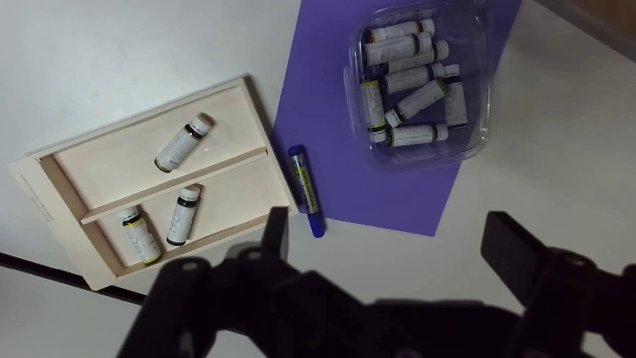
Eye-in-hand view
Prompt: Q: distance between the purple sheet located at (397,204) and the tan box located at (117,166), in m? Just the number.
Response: 0.367

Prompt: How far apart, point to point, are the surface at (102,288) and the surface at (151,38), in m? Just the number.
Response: 0.319

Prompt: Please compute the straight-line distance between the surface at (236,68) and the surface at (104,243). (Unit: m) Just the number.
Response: 0.282

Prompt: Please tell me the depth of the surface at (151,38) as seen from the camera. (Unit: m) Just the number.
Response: 0.409

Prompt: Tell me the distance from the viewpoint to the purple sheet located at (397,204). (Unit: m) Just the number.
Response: 0.509

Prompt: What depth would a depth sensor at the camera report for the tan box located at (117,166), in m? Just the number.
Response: 0.449

